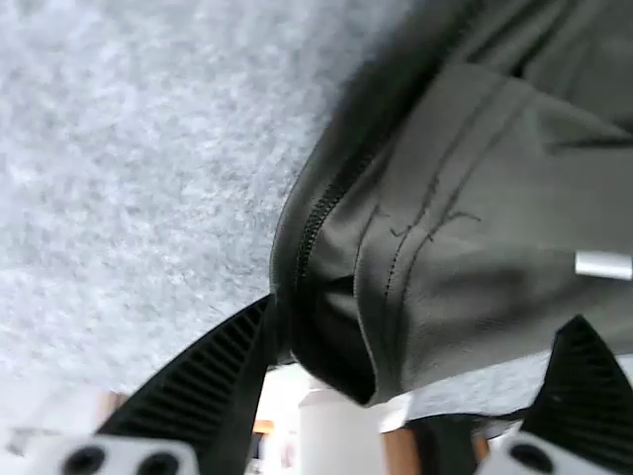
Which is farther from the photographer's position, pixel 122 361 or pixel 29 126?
pixel 122 361

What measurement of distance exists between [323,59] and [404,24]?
21mm

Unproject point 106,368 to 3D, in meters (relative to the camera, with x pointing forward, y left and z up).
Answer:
(0.235, 0.104, -0.071)

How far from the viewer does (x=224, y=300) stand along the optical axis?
0.195 metres

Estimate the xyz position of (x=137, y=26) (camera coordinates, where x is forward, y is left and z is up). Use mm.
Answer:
(105, 39, 48)

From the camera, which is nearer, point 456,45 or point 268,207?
point 456,45

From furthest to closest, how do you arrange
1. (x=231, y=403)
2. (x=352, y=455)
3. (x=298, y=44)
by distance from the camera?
1. (x=352, y=455)
2. (x=298, y=44)
3. (x=231, y=403)

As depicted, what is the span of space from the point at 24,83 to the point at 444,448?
0.327m

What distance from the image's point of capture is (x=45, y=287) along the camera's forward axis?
0.178m

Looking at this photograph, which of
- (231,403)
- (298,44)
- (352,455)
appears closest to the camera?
(231,403)

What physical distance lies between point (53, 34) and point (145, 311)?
12.2 cm

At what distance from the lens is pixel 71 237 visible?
15.7cm

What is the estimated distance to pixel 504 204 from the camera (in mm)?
115

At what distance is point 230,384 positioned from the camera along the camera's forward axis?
0.095 m

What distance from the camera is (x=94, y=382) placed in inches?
9.71

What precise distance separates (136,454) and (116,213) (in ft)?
0.314

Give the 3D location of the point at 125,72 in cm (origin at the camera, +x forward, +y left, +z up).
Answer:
(11.3, 4.5, 4.0)

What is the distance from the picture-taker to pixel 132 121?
4.88 inches

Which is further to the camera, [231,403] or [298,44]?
[298,44]

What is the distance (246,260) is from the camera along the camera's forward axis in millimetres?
175

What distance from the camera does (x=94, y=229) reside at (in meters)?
0.155

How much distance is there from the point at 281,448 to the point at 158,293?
0.124 m
